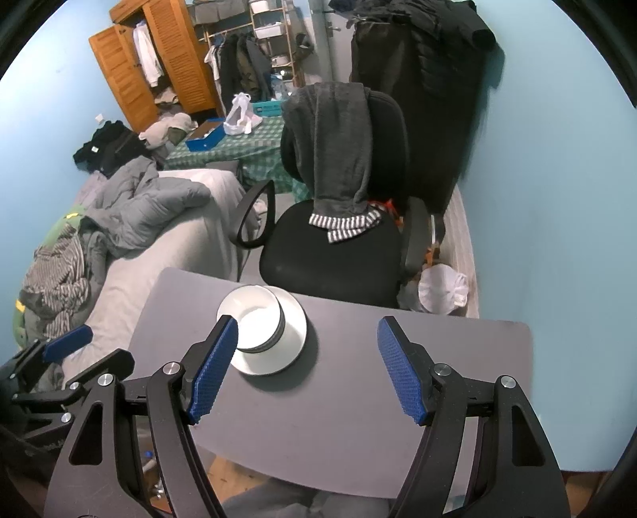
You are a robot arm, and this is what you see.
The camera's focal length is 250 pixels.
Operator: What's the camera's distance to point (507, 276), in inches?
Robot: approx. 19.7 inches
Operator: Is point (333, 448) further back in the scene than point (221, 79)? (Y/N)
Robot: N
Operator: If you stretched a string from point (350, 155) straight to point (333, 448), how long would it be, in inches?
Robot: approx. 30.0 inches
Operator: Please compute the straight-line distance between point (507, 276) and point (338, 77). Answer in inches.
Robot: approx. 100.9 inches
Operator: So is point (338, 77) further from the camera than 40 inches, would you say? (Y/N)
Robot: Y
